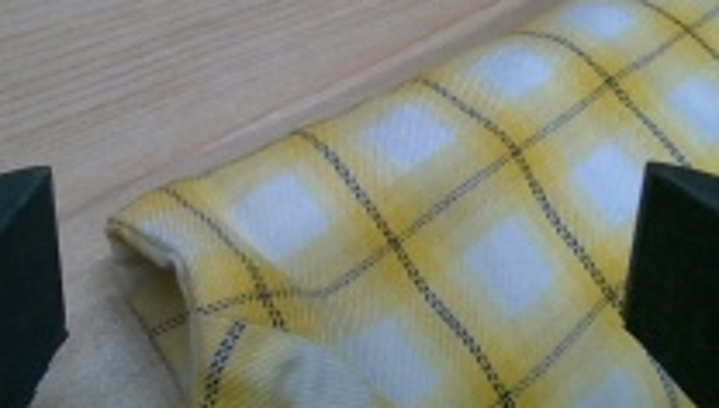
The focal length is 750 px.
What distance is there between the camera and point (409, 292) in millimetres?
124

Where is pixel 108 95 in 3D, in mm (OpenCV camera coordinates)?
(-50, -22, 144)

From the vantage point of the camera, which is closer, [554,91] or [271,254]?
[271,254]

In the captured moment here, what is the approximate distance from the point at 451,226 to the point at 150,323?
0.176 ft

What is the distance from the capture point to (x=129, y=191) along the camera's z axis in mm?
137

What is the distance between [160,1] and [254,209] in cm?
6.4

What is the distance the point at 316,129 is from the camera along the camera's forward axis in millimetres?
138

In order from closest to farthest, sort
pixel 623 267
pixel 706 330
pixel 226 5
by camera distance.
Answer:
pixel 706 330 → pixel 623 267 → pixel 226 5

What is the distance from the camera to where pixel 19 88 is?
5.42 inches

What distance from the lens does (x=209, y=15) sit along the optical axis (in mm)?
162

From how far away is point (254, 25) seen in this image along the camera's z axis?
0.165 metres

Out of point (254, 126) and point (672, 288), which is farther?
point (254, 126)

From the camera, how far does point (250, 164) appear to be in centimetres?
12.9

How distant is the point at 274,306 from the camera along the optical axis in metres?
0.108

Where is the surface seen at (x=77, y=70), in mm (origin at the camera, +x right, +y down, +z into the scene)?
(-57, -27, 144)

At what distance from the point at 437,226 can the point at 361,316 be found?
0.072ft

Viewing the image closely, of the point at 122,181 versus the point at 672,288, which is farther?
the point at 122,181

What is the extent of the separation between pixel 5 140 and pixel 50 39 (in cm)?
2.5

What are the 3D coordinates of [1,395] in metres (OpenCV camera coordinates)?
(-0.038, 0.021, 0.077)

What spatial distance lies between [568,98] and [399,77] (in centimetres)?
4.0

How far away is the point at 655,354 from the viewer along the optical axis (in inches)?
3.91

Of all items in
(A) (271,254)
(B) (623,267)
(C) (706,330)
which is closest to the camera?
(C) (706,330)
